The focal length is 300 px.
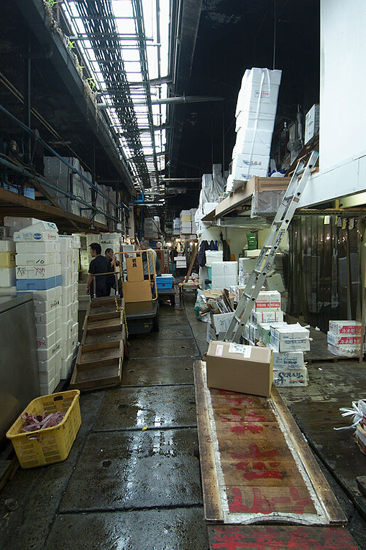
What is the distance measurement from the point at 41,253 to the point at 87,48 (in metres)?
4.22

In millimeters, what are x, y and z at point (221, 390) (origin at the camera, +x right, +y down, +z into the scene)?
(419, 1253, 3168)

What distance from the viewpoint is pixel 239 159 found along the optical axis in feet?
16.2

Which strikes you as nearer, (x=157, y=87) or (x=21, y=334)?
(x=21, y=334)

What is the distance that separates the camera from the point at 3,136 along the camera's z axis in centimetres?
803

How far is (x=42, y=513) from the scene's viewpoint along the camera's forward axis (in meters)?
2.61

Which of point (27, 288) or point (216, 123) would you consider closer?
point (27, 288)

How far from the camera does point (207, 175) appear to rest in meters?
11.2

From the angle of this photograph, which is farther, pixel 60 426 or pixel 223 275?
pixel 223 275

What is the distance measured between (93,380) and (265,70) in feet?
18.7

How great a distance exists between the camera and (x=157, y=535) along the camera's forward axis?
2370mm

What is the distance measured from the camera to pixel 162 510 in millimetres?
2614

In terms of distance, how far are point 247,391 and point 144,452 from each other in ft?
4.64

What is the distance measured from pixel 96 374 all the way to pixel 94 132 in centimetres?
620

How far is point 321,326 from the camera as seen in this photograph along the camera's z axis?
7450 millimetres

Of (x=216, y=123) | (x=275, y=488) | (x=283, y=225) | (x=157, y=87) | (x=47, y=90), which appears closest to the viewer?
(x=275, y=488)

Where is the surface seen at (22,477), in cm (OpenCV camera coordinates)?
(-165, 208, 303)

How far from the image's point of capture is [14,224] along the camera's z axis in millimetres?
4529

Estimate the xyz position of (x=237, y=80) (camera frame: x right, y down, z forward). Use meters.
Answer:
(1.38, -4.89, 7.50)

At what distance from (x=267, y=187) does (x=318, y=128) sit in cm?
118

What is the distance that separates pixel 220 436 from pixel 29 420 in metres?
2.19

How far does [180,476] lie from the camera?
301 centimetres

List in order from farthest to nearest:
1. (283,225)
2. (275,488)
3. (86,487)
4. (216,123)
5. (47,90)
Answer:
(216,123)
(47,90)
(283,225)
(86,487)
(275,488)
